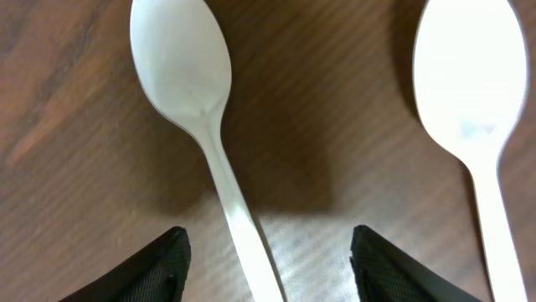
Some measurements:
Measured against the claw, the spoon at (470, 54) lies right.
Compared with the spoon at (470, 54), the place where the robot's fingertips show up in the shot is lower.
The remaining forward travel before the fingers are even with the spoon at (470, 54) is 0.034 metres.
